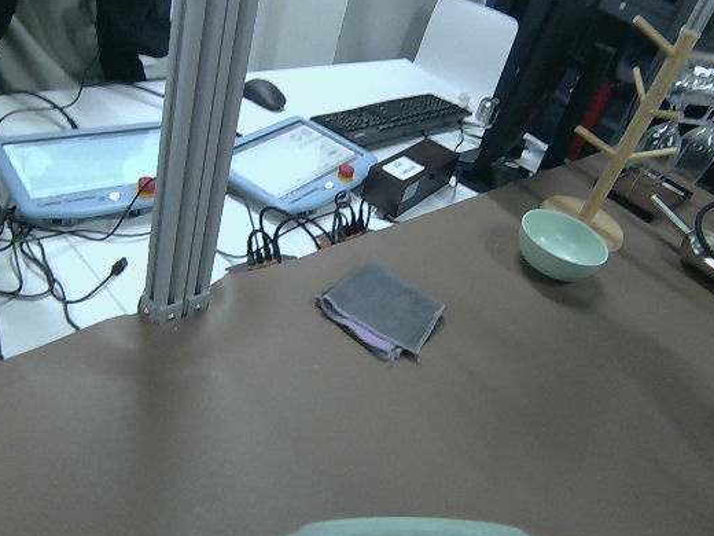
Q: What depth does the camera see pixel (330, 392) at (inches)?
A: 26.0 inches
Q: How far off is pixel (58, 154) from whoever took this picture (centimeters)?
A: 99.9 centimeters
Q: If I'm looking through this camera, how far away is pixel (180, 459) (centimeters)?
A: 55.4 centimeters
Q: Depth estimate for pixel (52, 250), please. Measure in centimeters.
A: 86.7 centimeters
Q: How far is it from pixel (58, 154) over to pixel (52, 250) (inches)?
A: 8.3 inches
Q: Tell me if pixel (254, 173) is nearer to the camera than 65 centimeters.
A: No
